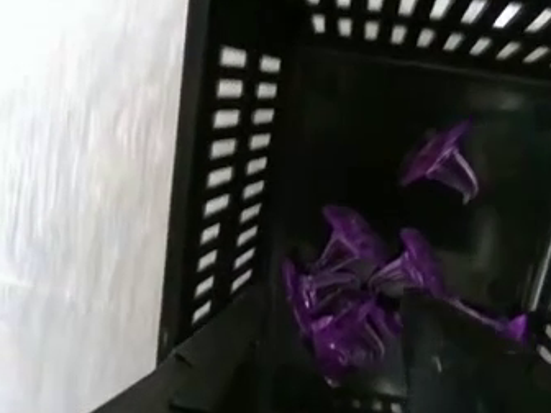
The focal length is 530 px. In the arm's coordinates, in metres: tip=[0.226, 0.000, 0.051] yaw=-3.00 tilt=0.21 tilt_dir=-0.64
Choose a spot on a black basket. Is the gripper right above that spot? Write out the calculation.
Black basket: at (253, 164)
Spot straight below the gripper: (350, 246)
Gap right in the image ≈ -0.027 m
Gap up in the image ≈ 0.026 m
Image right, in the arm's axes = (cos(yaw), sin(yaw)) = (cos(-3.00), sin(-3.00)) = (-0.990, -0.141)
Image up, in the arm's axes = (-sin(yaw), cos(yaw)) = (0.141, -0.990)
Move = gap right × image right + gap up × image up = -0.027 × (-0.990, -0.141) + 0.026 × (0.141, -0.990) = (0.030, -0.022) m
Target = tip + move = (0.226, 0.000) + (0.030, -0.022) = (0.256, -0.022) m
Length of the move = √(0.030² + (-0.022)²) = 0.037 m
Lined up (within 0.02 m)? 0.037 ≥ 0.02, so no
